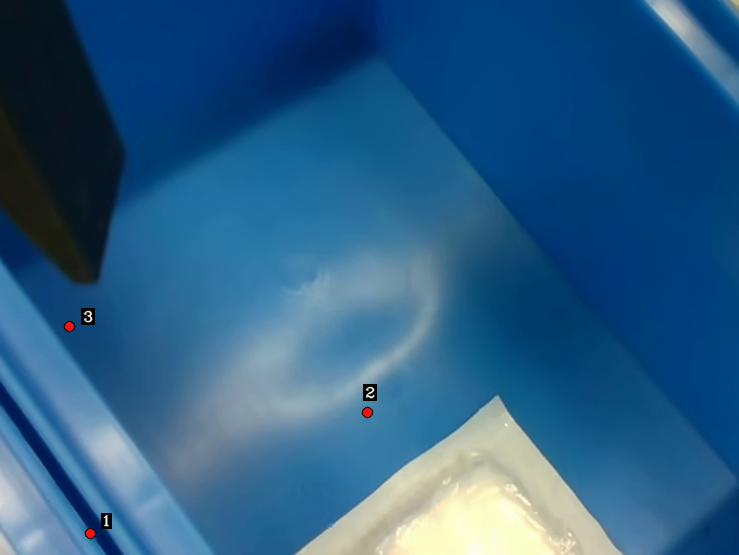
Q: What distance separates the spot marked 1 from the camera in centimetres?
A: About 16.5 cm
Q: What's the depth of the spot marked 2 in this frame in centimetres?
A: About 29.8 cm
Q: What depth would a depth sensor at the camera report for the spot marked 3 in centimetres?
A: About 30.2 cm
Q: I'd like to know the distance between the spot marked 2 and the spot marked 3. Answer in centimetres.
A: About 8.5 cm
